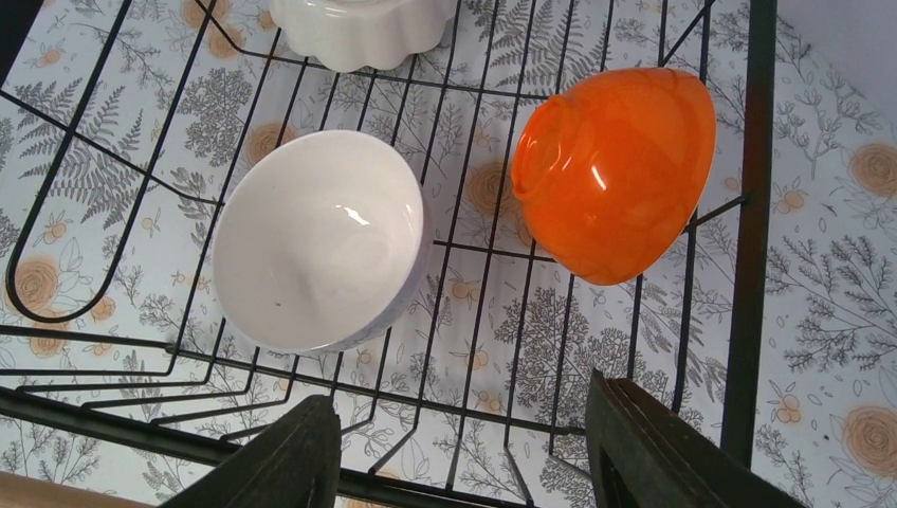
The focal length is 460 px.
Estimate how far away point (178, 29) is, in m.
0.371
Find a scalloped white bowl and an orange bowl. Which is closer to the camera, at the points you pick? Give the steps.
Scalloped white bowl: at (360, 26), depth ≈ 29.4 cm
Orange bowl: at (614, 175), depth ≈ 20.1 cm
Depths: 20.1 < 29.4
Closer: orange bowl
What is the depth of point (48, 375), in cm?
30.4
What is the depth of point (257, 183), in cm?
25.2
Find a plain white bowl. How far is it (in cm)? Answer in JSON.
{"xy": [317, 254], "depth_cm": 28.0}
